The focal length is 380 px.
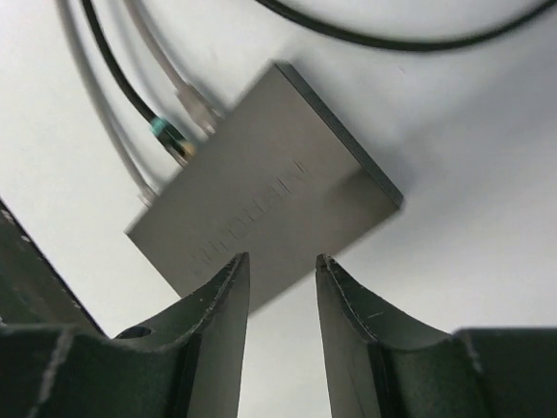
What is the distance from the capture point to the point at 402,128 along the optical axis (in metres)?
0.199

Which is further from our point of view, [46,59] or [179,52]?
[46,59]

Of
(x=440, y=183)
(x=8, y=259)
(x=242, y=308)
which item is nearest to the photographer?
(x=242, y=308)

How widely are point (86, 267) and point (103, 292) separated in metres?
0.027

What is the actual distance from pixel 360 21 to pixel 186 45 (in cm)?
10.6

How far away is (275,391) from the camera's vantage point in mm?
296

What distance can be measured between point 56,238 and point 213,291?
0.299 metres

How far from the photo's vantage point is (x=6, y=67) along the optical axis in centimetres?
29.3

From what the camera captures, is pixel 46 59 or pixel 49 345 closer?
pixel 49 345

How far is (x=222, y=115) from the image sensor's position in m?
0.237

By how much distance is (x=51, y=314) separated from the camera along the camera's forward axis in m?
0.372

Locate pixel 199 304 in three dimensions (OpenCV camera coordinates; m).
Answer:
(-0.019, 0.023, 0.091)

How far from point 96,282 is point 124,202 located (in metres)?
0.094

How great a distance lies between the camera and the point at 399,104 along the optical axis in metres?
0.196

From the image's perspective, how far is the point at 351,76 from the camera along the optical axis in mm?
201

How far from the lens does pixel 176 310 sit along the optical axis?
0.291 ft

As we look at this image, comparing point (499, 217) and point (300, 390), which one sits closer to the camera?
point (499, 217)

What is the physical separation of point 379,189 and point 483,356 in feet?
0.535

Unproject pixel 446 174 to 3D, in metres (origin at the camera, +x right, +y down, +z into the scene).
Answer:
(0.089, -0.018, 0.198)

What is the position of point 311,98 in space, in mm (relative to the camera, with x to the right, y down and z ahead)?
(17, -57, 197)

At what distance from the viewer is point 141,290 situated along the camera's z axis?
0.317 m

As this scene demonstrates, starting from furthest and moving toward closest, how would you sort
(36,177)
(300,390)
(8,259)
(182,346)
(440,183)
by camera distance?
(8,259) → (36,177) → (300,390) → (440,183) → (182,346)

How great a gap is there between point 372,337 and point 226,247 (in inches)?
6.96
